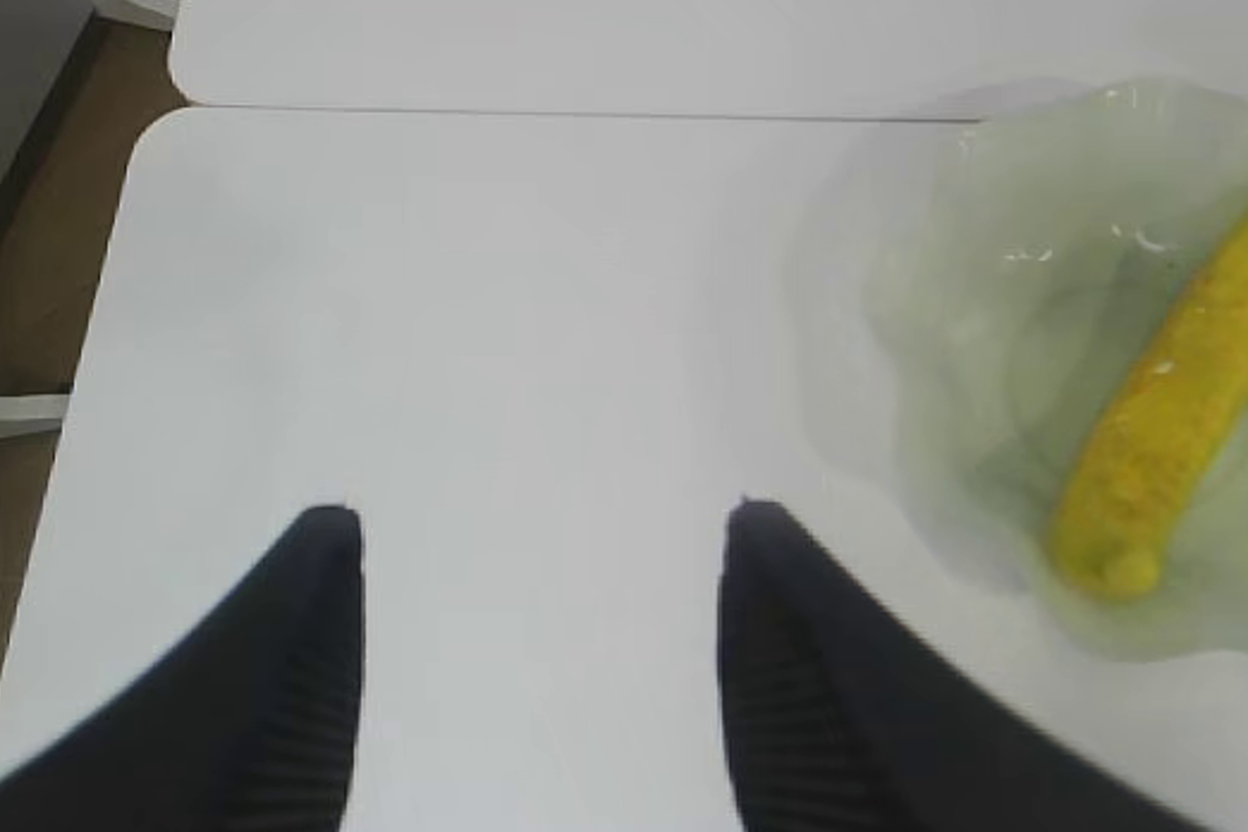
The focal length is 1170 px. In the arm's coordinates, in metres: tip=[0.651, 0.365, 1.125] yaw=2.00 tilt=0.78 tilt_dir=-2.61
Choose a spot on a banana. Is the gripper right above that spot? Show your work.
Banana: pixel (1187, 414)
Where the gripper would land: (618, 744)
Error right in the image ≈ 0.206 m
Error up in the image ≈ 0.112 m
Image right, in the arm's axes = (cos(yaw), sin(yaw)) = (cos(2.00), sin(2.00)) = (-0.416, 0.909)
Image up, in the arm's axes = (-sin(yaw), cos(yaw)) = (-0.909, -0.416)
Move = error right × image right + error up × image up = 0.206 × (-0.416, 0.909) + 0.112 × (-0.909, -0.416) = (-0.188, 0.141) m
Target = tip + move = (0.651, 0.365) + (-0.188, 0.141) = (0.463, 0.506) m
Distance to move = √((-0.188)² + 0.141²) = 0.235 m
Lined up (within 0.02 m)? 0.235 ≥ 0.02, so no
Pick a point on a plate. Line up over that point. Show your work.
Plate: pixel (950, 271)
Where the gripper would land: (618, 744)
Error right in the image ≈ 0.138 m
Error up in the image ≈ 0.178 m
Image right, in the arm's axes = (cos(yaw), sin(yaw)) = (cos(2.00), sin(2.00)) = (-0.416, 0.909)
Image up, in the arm's axes = (-sin(yaw), cos(yaw)) = (-0.909, -0.416)
Move = error right × image right + error up × image up = 0.138 × (-0.416, 0.909) + 0.178 × (-0.909, -0.416) = (-0.219, 0.051) m
Target = tip + move = (0.651, 0.365) + (-0.219, 0.051) = (0.432, 0.416) m
Distance to move = √((-0.219)² + 0.051²) = 0.225 m
Lined up before moving (within 0.02 m)? 0.225 ≥ 0.02, so no
